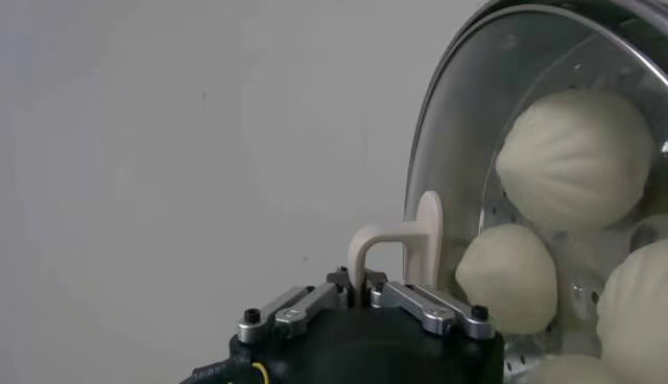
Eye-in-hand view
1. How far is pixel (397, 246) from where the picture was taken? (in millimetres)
498 mm.
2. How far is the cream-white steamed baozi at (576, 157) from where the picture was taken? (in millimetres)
155 mm.
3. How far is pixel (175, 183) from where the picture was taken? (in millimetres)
471 mm.
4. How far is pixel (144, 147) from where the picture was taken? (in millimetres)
463 mm.
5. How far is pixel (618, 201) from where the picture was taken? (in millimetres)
157 mm.
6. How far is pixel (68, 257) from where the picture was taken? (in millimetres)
481 mm.
